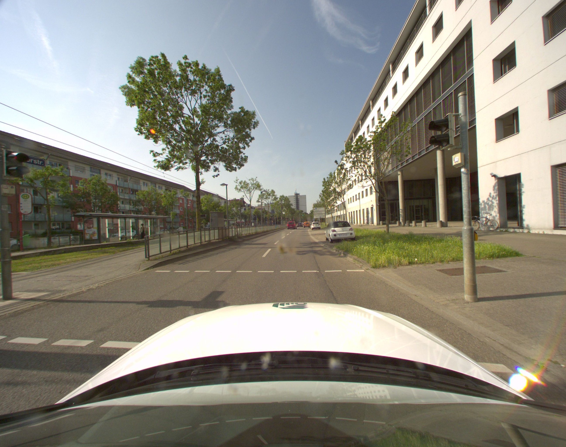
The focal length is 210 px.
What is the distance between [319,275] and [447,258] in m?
3.84

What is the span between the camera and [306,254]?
9.98 m

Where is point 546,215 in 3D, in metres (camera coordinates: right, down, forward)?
(12.35, -0.31, 10.09)

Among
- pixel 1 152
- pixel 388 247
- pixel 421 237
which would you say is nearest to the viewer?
pixel 1 152

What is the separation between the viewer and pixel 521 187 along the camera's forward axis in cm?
1118

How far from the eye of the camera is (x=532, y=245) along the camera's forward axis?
24.6 feet

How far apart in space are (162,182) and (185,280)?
6622 centimetres

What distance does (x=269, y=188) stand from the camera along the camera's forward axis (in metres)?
39.6

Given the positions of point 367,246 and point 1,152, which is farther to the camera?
point 367,246

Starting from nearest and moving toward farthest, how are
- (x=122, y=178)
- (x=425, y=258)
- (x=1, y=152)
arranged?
(x=1, y=152)
(x=425, y=258)
(x=122, y=178)

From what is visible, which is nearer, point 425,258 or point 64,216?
point 425,258

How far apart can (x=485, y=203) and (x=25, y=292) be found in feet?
68.5

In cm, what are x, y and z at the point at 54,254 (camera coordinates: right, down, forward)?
(-1439, 199, 1310)

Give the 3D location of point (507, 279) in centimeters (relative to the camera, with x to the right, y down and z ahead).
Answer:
(475, 121, 456)

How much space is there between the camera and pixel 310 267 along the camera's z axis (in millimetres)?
7212

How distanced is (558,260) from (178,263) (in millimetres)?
11988

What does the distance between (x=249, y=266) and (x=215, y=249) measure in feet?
19.7

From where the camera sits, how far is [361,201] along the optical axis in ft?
141

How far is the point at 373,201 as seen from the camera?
116ft

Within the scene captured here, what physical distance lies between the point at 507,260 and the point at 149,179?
68.0 metres

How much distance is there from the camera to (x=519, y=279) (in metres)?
4.45

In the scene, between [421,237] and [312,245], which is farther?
[312,245]

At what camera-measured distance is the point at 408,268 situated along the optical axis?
6.23m
